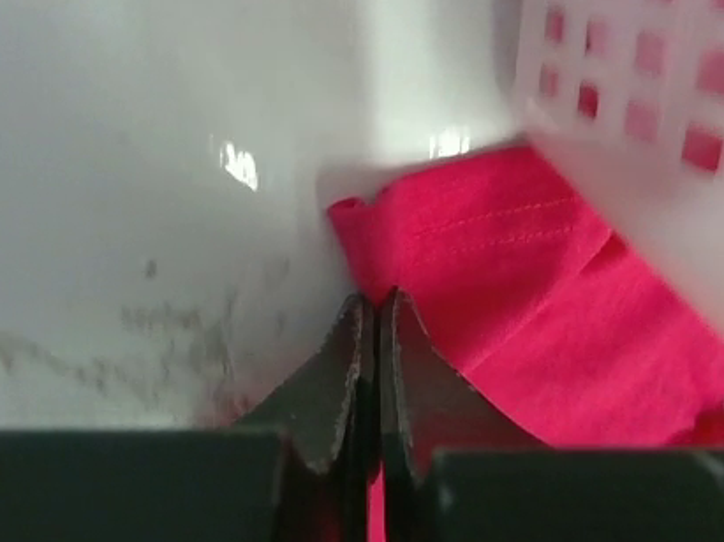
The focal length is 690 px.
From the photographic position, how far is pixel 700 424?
0.252 metres

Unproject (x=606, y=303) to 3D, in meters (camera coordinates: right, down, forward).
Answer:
(0.068, 0.009, 0.190)

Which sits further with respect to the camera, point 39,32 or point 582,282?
point 582,282

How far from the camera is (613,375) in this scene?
0.205m

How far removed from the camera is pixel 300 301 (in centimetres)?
14.4

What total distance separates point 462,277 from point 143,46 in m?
0.085

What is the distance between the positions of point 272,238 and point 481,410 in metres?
0.063

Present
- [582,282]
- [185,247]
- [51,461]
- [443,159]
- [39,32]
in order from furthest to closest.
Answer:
[582,282]
[443,159]
[185,247]
[39,32]
[51,461]

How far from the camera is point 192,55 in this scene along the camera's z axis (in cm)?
11.2

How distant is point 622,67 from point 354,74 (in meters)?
0.049

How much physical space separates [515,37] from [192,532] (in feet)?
0.432

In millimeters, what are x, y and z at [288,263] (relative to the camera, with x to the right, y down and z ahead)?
(-15, -2, 138)

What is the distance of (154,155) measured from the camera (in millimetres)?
116

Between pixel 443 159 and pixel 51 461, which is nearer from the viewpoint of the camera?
pixel 51 461

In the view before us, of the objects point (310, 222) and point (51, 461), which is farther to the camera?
point (310, 222)

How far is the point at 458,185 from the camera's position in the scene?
0.148 meters

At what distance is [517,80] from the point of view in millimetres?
137

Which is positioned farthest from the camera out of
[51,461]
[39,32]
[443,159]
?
[443,159]

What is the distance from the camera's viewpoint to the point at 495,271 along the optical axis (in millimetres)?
160

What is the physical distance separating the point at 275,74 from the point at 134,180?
30 mm

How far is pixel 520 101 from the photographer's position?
0.448 feet

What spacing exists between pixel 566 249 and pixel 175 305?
0.300 ft

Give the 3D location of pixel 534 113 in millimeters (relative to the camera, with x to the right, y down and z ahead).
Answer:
(34, -31, 131)
